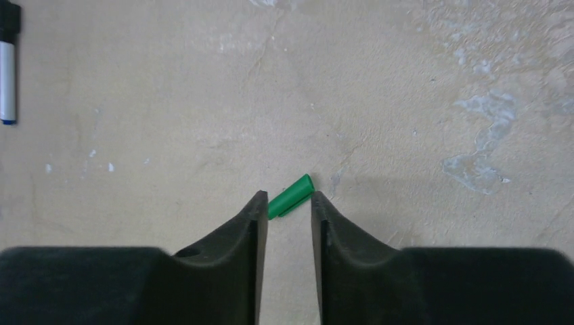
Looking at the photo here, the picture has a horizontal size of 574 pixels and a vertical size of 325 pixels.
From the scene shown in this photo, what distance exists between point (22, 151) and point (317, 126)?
278mm

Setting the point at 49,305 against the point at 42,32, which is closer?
the point at 49,305

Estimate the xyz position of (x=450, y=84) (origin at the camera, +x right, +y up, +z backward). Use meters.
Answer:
(0.093, 0.048, -0.171)

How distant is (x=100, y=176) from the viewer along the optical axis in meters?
0.247

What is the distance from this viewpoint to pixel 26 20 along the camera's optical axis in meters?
0.250

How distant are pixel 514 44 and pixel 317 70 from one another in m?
0.112

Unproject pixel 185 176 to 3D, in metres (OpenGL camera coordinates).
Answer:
(-0.083, -0.008, -0.225)

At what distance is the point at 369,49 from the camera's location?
0.181 metres

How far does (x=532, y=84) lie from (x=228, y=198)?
0.664ft

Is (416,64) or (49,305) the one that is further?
(416,64)

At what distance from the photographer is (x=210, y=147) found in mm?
217

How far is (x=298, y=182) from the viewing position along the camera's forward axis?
19.6cm

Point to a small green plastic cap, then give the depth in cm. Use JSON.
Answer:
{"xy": [292, 195], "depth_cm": 19.7}

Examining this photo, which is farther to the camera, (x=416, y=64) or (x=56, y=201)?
(x=56, y=201)

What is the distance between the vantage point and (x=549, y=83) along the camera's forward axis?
158 mm

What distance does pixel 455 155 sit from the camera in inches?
6.86

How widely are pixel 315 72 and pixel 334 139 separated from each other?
0.149ft

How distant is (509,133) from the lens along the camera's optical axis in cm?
16.6
